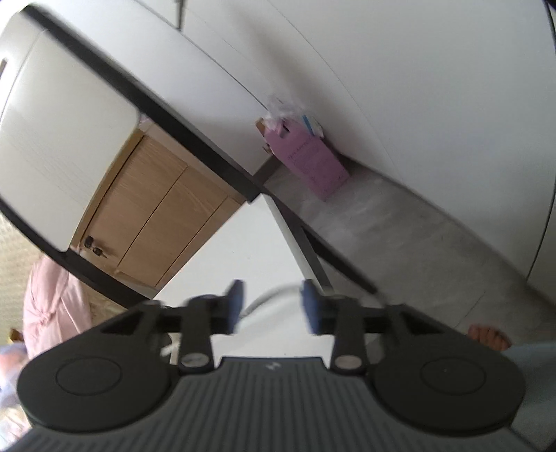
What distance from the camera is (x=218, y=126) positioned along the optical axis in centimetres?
105.6

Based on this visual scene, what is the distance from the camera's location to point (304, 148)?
0.74 meters

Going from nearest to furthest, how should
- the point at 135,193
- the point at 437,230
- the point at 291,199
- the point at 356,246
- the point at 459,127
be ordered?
the point at 459,127 → the point at 437,230 → the point at 135,193 → the point at 356,246 → the point at 291,199

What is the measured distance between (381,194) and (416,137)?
397 millimetres

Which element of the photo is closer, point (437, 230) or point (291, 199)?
point (437, 230)

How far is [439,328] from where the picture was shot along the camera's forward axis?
0.07 m

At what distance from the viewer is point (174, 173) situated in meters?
0.64

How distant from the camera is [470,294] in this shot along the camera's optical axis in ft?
1.34

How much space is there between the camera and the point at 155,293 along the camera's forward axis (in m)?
0.89

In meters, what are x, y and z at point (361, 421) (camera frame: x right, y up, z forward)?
(0.017, -0.038, 0.037)

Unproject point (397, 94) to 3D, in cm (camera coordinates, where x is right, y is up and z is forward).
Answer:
(16.8, 17.3, 28.4)

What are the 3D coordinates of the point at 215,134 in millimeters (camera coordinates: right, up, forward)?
(-244, 394, 1072)

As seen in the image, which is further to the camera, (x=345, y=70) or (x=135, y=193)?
(x=135, y=193)

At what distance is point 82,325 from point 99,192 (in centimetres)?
37.6

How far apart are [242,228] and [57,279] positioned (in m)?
0.74

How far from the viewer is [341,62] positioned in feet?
1.05

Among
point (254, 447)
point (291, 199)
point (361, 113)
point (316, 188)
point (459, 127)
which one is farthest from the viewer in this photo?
point (291, 199)

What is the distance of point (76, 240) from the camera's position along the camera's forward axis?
608 millimetres

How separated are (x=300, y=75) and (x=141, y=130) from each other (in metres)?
0.40

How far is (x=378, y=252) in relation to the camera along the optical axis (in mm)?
635

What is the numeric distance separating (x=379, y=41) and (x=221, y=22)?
0.45 m

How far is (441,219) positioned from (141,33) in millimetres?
1242

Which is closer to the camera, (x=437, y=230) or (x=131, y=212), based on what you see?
(x=437, y=230)
